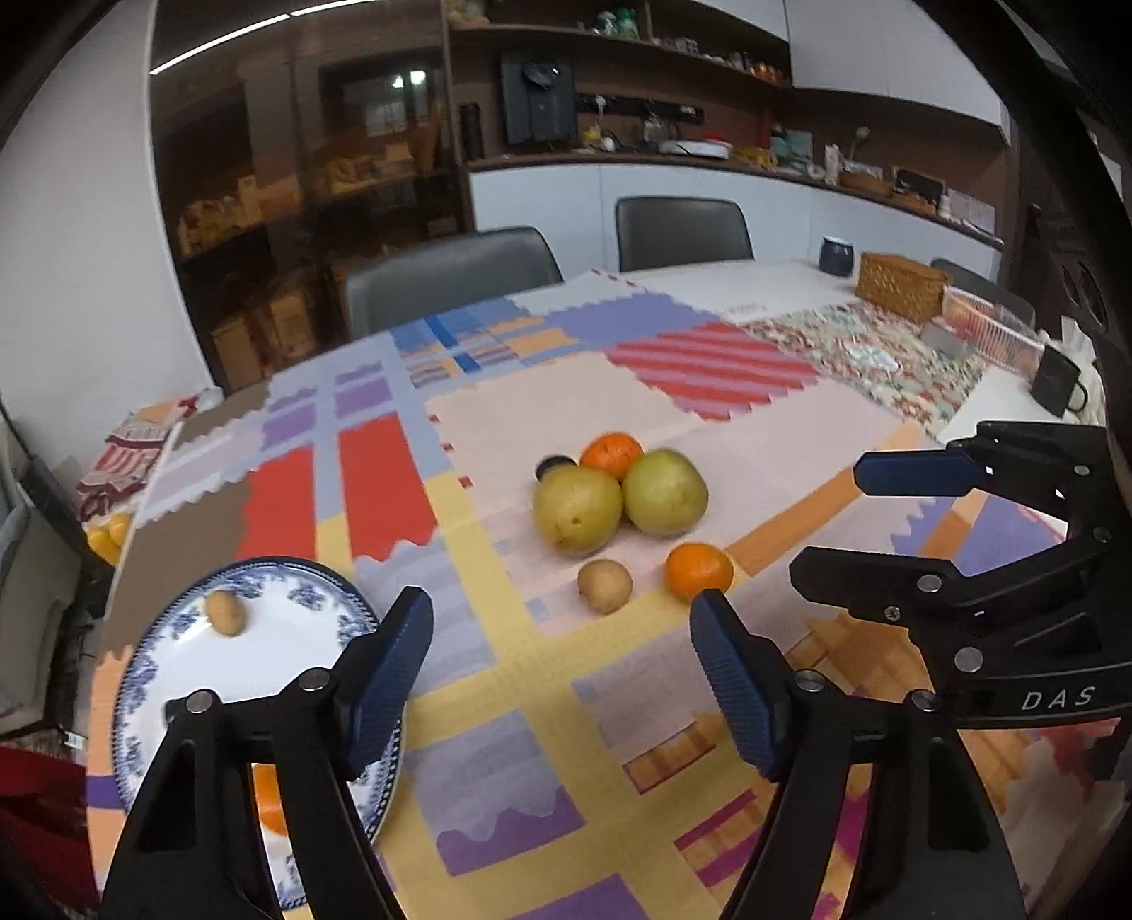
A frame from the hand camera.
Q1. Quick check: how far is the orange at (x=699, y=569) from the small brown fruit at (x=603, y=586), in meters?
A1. approx 0.048 meters

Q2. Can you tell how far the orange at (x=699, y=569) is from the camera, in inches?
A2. The depth is 7.9 inches.

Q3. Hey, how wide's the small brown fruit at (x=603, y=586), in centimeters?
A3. I'd put it at 2.7 centimeters.

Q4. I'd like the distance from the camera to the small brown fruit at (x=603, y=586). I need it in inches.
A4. 8.0 inches, roughly.

